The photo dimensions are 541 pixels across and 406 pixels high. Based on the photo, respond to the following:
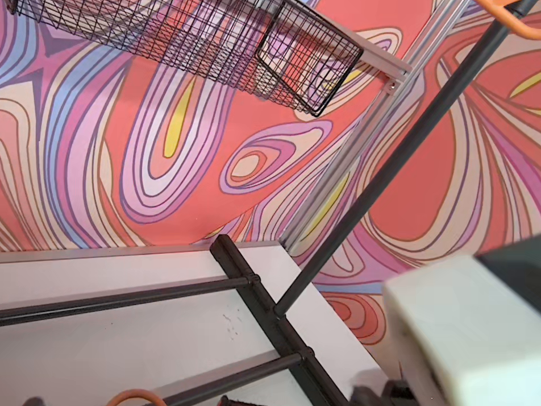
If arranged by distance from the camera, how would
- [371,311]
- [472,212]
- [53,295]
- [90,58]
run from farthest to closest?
[371,311]
[472,212]
[53,295]
[90,58]

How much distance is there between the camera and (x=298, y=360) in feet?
2.14

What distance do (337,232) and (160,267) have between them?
0.31m

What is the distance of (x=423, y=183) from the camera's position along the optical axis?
853 mm

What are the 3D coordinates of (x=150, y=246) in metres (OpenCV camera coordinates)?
(-0.237, 0.080, 0.718)

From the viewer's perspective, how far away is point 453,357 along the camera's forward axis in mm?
87

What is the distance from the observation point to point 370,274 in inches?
35.97

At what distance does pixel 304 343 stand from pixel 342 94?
46.4 cm

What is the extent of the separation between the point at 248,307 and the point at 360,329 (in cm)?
31.9

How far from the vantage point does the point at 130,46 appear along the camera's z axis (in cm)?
48.3

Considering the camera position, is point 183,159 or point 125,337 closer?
point 125,337

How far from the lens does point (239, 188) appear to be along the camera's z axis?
2.636 ft

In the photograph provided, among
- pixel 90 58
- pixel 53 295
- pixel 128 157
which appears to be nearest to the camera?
pixel 90 58

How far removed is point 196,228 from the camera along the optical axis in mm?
793

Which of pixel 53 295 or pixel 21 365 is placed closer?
pixel 21 365

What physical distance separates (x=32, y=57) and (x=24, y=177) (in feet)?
0.54

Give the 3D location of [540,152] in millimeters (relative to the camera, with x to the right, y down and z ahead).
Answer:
(421, -77, 741)

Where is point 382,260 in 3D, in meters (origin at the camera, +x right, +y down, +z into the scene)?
(0.226, 0.116, 0.899)

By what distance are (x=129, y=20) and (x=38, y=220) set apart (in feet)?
1.03

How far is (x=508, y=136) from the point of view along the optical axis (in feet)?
2.53

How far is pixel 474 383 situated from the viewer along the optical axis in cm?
8.4

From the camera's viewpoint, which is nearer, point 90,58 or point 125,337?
point 90,58

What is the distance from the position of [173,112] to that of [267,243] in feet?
1.59
